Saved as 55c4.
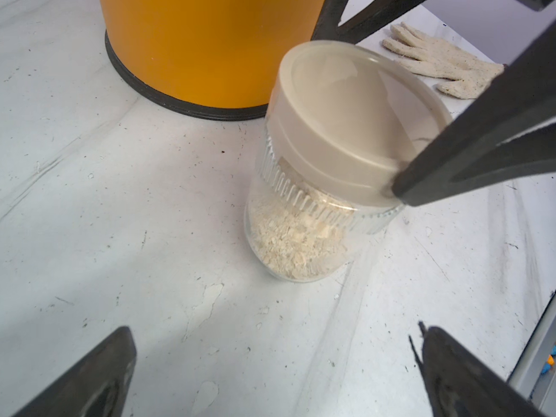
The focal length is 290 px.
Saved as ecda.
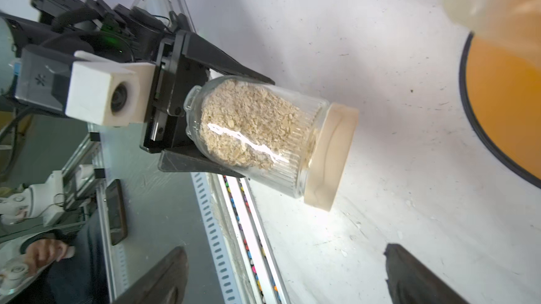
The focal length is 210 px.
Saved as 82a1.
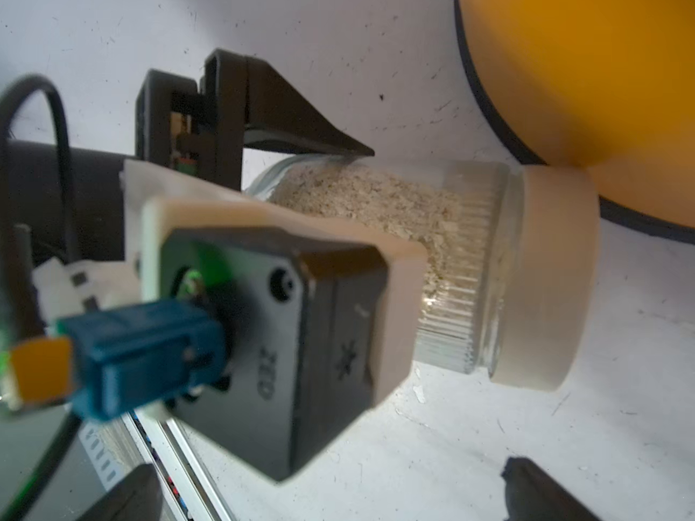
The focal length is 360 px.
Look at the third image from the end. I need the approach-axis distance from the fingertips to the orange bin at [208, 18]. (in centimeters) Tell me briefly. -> Approx. 18.5 centimetres.
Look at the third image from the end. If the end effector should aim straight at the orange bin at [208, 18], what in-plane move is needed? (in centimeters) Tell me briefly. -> 5.7 centimetres to the left and 9.3 centimetres up, then it's aligned.
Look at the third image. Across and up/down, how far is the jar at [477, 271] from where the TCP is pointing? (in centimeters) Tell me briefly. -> Move the gripper 4.8 centimetres to the right and 3.6 centimetres up.
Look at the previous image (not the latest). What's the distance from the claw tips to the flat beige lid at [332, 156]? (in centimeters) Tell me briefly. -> approx 6.1 centimetres
